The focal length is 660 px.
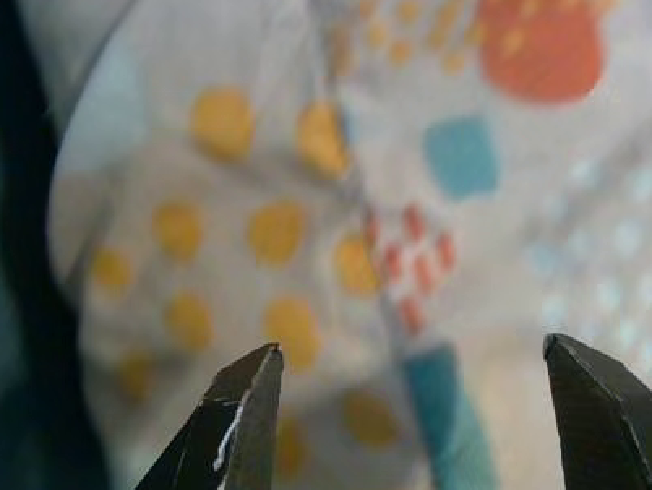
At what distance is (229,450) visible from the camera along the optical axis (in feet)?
0.268

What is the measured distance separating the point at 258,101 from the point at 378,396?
7.0 centimetres

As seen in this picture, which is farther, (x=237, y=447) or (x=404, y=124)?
(x=404, y=124)

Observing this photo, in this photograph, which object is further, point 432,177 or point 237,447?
point 432,177

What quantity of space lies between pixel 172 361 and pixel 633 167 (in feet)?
0.374

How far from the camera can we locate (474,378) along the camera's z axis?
0.140 meters

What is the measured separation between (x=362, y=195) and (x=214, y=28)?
0.170ft

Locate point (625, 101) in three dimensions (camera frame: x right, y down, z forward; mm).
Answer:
(68, -33, 146)

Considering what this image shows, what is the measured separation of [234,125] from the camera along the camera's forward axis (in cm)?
14.8

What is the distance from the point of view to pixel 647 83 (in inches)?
5.76

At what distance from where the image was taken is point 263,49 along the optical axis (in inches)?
5.88

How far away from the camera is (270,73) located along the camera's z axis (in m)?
0.148

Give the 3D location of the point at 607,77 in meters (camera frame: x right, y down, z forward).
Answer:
(0.064, -0.038, 0.146)

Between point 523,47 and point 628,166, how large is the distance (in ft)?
0.119

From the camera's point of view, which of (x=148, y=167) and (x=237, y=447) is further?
(x=148, y=167)

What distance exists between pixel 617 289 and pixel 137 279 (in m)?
0.109

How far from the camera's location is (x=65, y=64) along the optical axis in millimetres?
165

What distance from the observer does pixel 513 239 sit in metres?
0.144

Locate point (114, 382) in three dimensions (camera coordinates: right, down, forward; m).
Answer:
(-0.050, 0.032, 0.157)

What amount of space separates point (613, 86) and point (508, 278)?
0.165 feet

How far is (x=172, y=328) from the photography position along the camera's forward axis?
0.150 meters
